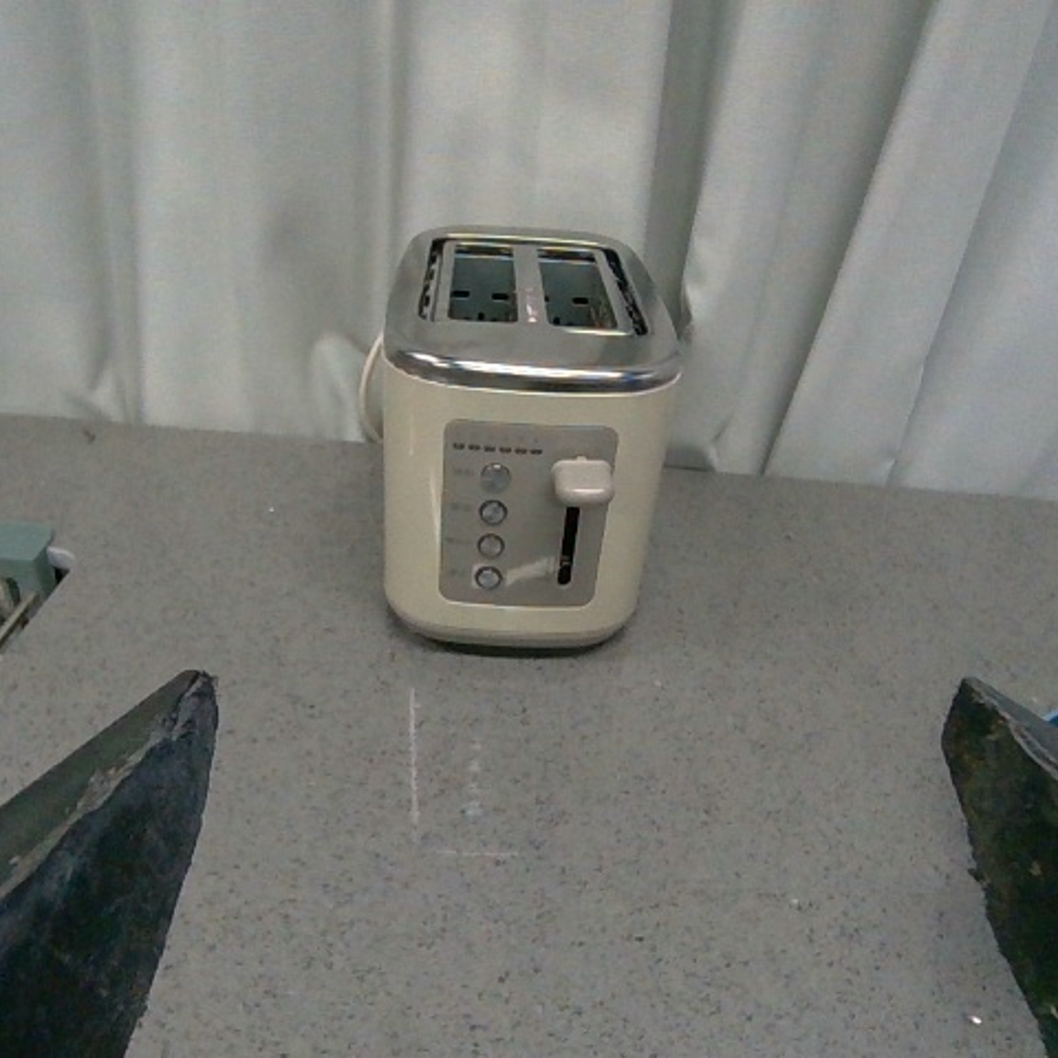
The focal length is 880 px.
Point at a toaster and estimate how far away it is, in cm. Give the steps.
Location: (532, 362)
Edge pixels: (384, 430), (664, 446)
Span in pixels = √((664 - 384)² + (446 - 430)²) = 280 px
Real span ≈ 14.0 cm
Depth = focal length × real span / span in pixels = 880 × 14.0 / 280 = 44.0 cm
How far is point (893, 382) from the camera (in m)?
0.657
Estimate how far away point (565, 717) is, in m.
0.478
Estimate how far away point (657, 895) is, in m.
0.388
